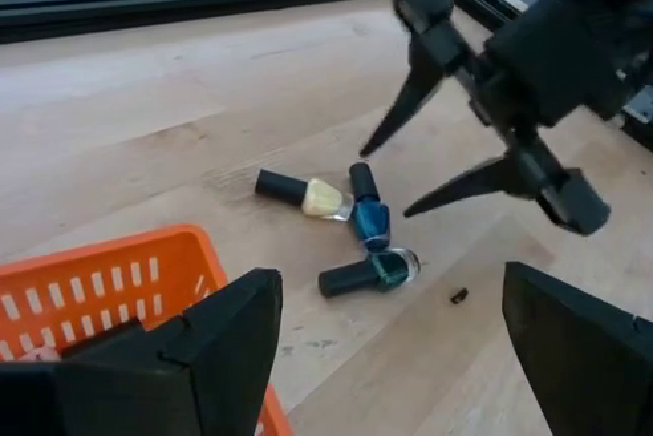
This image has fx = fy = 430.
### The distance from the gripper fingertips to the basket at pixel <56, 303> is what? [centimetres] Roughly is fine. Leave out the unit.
14

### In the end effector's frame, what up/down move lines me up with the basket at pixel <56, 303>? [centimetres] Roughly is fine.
down 4

